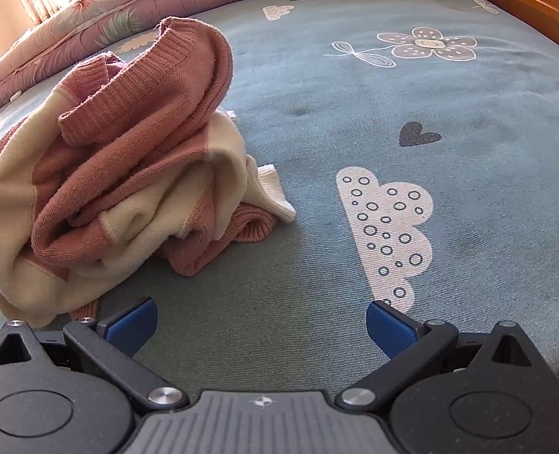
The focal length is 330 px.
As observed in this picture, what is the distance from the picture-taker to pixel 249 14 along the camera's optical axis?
64.7 cm

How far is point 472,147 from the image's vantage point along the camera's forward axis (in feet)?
0.845

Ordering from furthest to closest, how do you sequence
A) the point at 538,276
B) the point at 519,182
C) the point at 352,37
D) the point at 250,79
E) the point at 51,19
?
the point at 51,19
the point at 352,37
the point at 250,79
the point at 519,182
the point at 538,276

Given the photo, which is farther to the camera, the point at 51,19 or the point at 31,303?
the point at 51,19

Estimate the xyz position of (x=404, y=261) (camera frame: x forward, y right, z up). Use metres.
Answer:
(0.213, 0.086, -0.024)

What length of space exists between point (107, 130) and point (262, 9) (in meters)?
0.659

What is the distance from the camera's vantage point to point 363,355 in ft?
0.596

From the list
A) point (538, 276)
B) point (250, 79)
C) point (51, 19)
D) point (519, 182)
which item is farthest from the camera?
point (51, 19)

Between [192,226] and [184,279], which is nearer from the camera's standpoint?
[192,226]

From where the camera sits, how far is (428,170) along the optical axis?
25.4cm

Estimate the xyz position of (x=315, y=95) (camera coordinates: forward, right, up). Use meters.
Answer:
(0.358, 0.043, 0.152)

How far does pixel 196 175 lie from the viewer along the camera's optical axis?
199 mm

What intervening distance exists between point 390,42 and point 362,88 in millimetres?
163

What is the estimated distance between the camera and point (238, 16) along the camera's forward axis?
655 mm

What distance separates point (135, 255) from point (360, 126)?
0.235 metres

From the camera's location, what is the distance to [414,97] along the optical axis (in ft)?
1.051

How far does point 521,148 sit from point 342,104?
195mm

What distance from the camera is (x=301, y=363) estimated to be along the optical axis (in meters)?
0.187

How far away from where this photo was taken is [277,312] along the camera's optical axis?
0.210 meters

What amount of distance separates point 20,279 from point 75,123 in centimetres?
11.8

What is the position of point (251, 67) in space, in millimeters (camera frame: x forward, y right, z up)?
(441, -40, 235)

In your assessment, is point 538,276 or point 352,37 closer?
point 538,276

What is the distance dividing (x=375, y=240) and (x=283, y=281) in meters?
0.071
